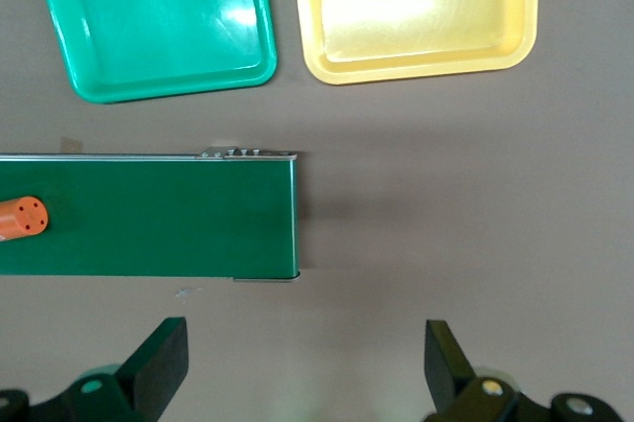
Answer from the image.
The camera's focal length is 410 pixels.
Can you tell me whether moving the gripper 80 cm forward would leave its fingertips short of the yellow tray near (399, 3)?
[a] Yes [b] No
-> [b]
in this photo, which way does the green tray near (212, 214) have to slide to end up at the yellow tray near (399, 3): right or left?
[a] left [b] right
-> [b]
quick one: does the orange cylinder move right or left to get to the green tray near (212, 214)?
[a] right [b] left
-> [a]
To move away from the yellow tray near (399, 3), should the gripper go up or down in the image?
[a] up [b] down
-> [b]
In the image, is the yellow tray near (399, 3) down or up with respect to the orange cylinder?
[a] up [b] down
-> [a]
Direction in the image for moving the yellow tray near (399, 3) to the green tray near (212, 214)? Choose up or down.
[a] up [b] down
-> [b]
